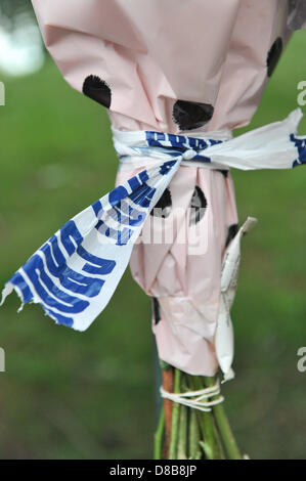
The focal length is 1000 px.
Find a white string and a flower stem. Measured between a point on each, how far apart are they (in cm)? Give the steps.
White string: pixel (195, 397), depth ≈ 83.3 cm
Flower stem: pixel (175, 419), depth ≈ 83.7 cm
Gap across the image ≈ 2.5 cm
Depth gap = 83.7 - 83.3 = 0.4 cm
Straight-line distance = √(gap across the image² + depth gap²) = √(2.5² + 0.4²) = 2.5 cm
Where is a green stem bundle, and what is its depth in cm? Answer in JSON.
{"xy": [195, 427], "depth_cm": 84.3}
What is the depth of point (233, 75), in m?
0.80
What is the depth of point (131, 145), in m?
0.80
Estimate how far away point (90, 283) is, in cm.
77.9
